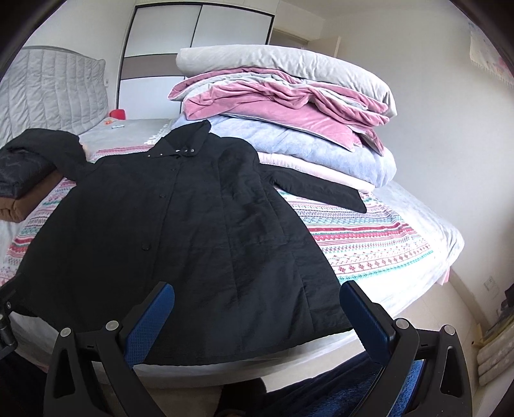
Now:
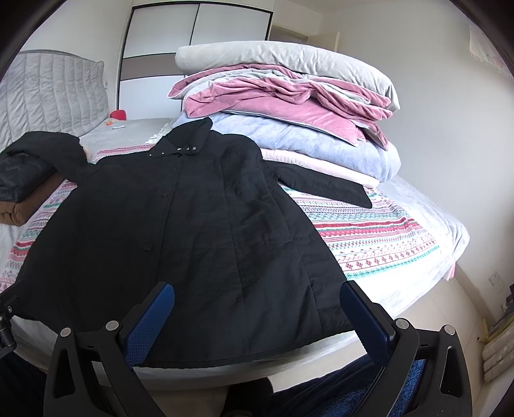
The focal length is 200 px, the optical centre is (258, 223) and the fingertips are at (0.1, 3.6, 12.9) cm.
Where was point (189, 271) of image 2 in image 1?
[185, 269]
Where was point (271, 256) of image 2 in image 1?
[265, 257]
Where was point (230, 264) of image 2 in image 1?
[226, 264]
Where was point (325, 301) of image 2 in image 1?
[317, 302]
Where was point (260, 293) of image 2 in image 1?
[254, 292]
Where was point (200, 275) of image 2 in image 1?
[196, 273]
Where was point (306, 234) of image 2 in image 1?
[300, 237]
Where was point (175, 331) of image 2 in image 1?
[171, 328]
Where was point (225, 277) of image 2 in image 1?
[220, 277]
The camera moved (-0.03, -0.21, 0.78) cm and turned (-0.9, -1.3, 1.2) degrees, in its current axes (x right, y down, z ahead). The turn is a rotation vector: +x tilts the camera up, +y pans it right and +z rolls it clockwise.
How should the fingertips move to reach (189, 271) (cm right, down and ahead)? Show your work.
Same point in image 1: (185, 269)
Lens distortion: small
With the camera's turn undone = (185, 269) rotated by (0.9, 1.3, -1.2) degrees = (191, 267)
Shift in y = 267 - 271 = -4 px, too small to triangulate
Depth ≈ 25.0 cm
Right of the camera ≈ -9.2 cm
Down from the camera ≈ 6.4 cm
Offset = (right, down, depth) - fingertips = (-9.2, 6.4, 25.0) - (0.1, 3.6, 12.9) = (-9.3, 2.8, 12.1) cm
Would the fingertips close on that exact spot? no
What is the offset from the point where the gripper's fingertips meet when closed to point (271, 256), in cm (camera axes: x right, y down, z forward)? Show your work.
Same point in image 1: (265, 257)
Lens distortion: small
With the camera's turn undone = (265, 257) rotated by (0.9, 1.3, -1.2) degrees = (270, 254)
Shift in y = 254 - 256 = -2 px, too small to triangulate
Depth ≈ 29.6 cm
Right of the camera = (x - centre x) × depth / focal length = (271 - 258) × 29.6 / 200 = 1.9 cm
Down from the camera = (y - centre y) × depth / focal length = (256 - 223) × 29.6 / 200 = 4.9 cm
Offset = (right, down, depth) - fingertips = (1.9, 4.9, 29.6) - (0.1, 3.6, 12.9) = (1.8, 1.3, 16.7) cm
Would the fingertips close on that exact spot? no
